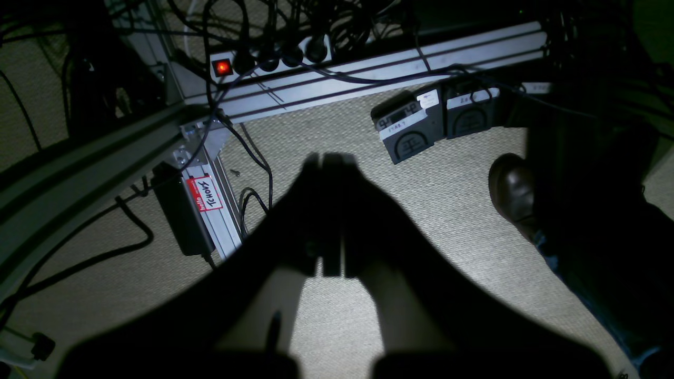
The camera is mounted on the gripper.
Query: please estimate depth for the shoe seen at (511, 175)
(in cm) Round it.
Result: 63 centimeters
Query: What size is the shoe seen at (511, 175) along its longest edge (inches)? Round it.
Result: 7 inches
